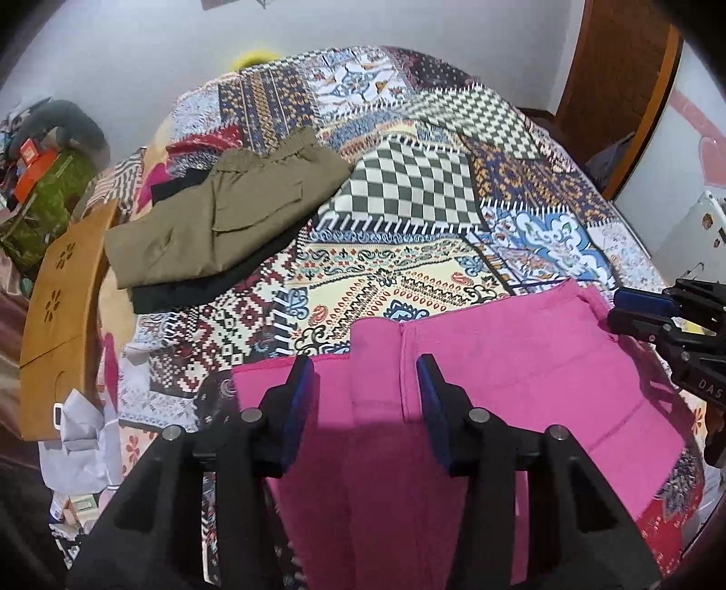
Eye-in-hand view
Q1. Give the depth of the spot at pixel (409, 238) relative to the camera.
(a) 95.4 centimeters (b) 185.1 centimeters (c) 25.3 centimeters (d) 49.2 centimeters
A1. (c)

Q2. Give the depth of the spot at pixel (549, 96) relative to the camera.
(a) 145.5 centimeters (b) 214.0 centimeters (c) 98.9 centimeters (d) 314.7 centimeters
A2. (a)

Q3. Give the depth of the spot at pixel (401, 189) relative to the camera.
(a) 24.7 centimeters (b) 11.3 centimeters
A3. (a)

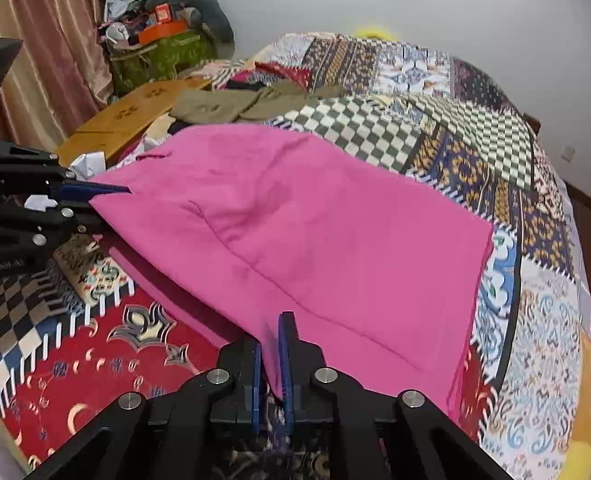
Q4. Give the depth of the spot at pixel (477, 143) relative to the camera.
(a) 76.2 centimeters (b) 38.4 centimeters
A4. (b)

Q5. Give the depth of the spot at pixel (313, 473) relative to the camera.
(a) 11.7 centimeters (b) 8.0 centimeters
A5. (b)

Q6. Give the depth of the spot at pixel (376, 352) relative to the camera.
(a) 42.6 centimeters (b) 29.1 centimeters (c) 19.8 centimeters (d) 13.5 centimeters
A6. (d)

